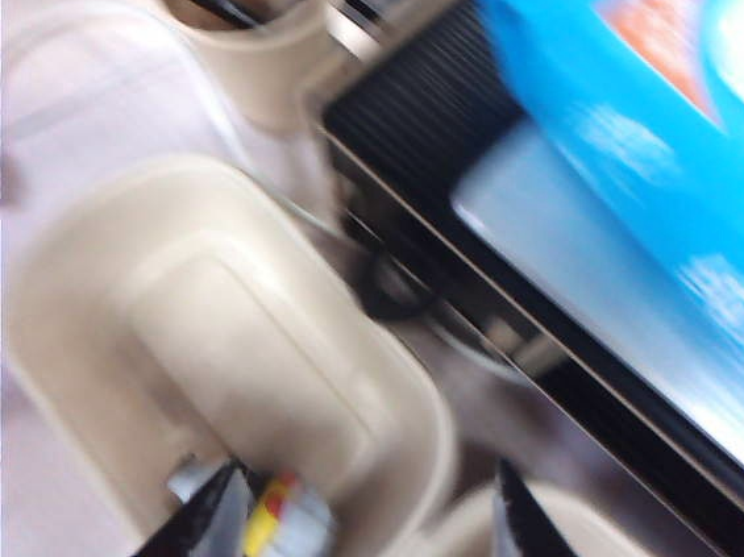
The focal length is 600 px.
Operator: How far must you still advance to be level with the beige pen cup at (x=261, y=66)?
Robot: about 7.2 in
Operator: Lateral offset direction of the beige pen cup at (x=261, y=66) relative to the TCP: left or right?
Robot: left
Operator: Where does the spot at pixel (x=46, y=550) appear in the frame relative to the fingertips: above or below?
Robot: below
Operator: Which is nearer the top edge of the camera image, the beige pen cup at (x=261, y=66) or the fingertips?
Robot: the beige pen cup at (x=261, y=66)
